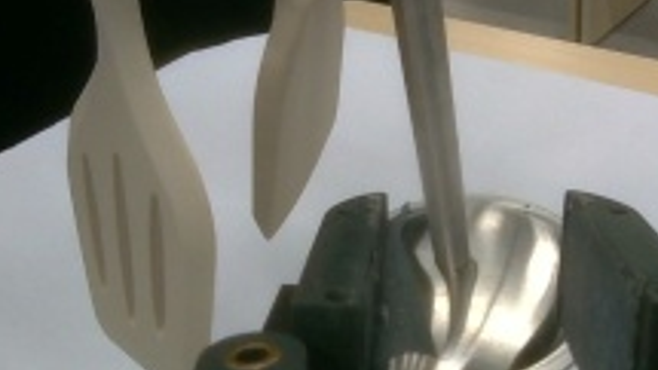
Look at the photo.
Relative to the camera, the point at (625,136) sits at a depth of 41.8 cm.
The distance from the camera to the point at (619,304) is 7.4 cm.
In camera coordinates, the point at (212,120) has a depth of 52.2 cm.
Between the point at (185,200) and the point at (353,29), the greater distance from the camera belongs to the point at (353,29).
The distance separating the point at (136,273) and the point at (625,136) is roughly 33.3 cm.
From the lens, the point at (136,273) is about 21.0 cm away.
